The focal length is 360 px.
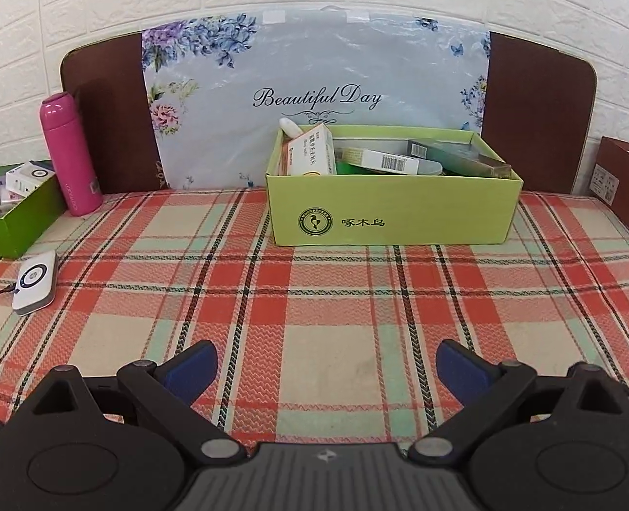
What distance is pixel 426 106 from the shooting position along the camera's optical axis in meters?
0.46

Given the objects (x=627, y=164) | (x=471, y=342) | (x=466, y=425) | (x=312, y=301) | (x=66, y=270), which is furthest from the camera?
(x=627, y=164)

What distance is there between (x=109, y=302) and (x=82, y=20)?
17.38 inches

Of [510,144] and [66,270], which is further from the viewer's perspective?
[510,144]

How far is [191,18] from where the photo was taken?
1.332 feet

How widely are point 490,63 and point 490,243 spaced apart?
0.847 ft

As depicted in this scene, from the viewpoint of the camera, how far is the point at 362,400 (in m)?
0.26

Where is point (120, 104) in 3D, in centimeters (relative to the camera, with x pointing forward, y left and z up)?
(45.9, 29.7, 22.7)

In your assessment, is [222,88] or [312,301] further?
[222,88]

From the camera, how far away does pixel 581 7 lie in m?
0.35

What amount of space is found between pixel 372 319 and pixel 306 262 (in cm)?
10.2

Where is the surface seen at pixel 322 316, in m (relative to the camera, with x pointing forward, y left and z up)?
(0.326, -0.007, -0.055)

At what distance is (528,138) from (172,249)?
0.54 m

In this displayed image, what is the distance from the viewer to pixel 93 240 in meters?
0.42

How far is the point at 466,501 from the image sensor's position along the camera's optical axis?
44 millimetres

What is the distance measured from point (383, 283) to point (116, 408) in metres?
0.30

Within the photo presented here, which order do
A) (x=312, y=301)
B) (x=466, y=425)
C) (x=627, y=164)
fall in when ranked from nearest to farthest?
(x=466, y=425), (x=312, y=301), (x=627, y=164)

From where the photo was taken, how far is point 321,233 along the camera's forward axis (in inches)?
15.51

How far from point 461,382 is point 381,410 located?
0.507 ft

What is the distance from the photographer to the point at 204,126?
482mm

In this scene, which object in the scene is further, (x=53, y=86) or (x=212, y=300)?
(x=53, y=86)

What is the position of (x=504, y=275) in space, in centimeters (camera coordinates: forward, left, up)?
(36.1, -20.9, -2.3)

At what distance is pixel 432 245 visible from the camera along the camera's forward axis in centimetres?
40.1
